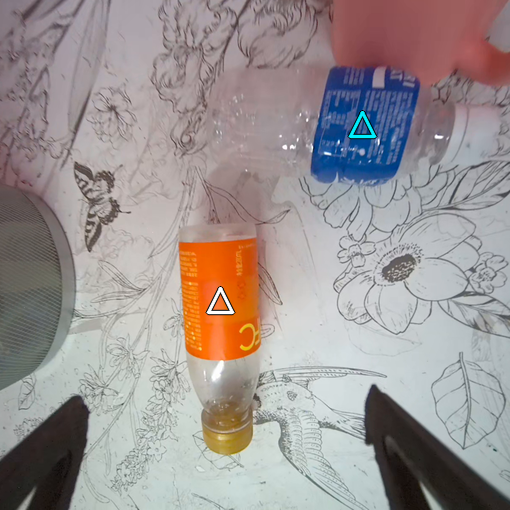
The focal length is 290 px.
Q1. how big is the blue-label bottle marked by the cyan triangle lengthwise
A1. 19 cm

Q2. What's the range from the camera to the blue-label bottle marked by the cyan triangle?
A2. 16 cm

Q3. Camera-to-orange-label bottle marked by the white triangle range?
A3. 19 cm

